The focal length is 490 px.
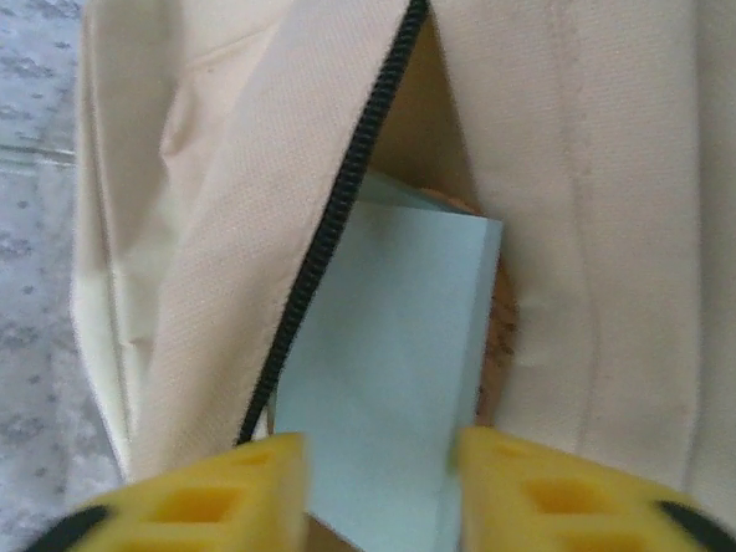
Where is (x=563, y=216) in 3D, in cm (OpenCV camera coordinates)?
(3.9, -1.2, 9.4)

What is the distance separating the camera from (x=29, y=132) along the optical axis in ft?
2.02

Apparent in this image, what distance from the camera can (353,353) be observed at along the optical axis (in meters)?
0.11

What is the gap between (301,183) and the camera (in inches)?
3.36

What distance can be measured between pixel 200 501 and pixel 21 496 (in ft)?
2.27

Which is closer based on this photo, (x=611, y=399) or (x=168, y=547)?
(x=168, y=547)

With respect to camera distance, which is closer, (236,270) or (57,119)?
(236,270)

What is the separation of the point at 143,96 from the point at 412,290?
17.4 cm

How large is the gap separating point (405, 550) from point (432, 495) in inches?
0.59

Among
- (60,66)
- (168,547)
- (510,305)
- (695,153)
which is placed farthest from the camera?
(60,66)

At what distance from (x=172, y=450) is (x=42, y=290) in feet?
2.24

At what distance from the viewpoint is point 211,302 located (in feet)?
0.29

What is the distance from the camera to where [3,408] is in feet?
1.96

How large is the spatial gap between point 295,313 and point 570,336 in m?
0.06

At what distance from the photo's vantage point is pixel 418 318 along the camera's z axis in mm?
103

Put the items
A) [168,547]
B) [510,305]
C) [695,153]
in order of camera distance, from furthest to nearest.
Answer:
[510,305]
[695,153]
[168,547]

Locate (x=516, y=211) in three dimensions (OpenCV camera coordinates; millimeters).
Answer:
(31, -13, 100)

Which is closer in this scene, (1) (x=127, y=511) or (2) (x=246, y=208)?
(1) (x=127, y=511)

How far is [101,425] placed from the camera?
1.519 feet

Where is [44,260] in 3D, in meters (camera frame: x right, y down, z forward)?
(-0.410, -0.020, 0.616)

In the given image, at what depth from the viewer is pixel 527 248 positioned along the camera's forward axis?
0.333 ft

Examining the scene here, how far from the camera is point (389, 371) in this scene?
107 mm
